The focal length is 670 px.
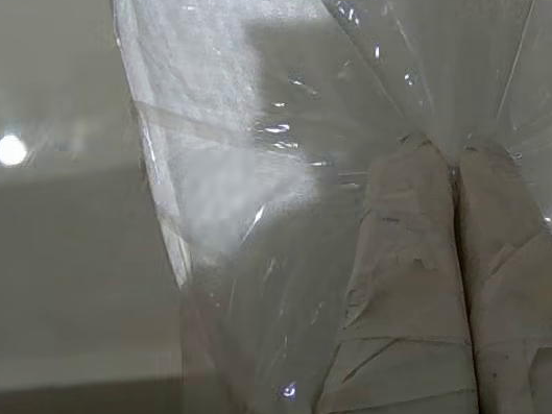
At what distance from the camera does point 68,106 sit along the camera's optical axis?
442 millimetres

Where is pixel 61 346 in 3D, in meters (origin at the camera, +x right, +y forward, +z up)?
(-0.146, 0.500, -0.097)

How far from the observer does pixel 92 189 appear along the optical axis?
0.456 m

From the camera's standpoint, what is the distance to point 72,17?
422 mm

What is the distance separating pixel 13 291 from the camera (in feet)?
1.630

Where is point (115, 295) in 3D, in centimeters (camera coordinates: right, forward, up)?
(-10.5, 47.6, -5.9)

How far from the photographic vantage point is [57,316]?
49.4 centimetres

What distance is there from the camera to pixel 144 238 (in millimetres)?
455

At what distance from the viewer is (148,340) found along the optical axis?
1.572 ft

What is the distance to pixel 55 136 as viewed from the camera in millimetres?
451

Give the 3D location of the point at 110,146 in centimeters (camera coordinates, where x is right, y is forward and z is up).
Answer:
(-10.1, 44.3, 3.8)

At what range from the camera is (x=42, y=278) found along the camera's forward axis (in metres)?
0.487
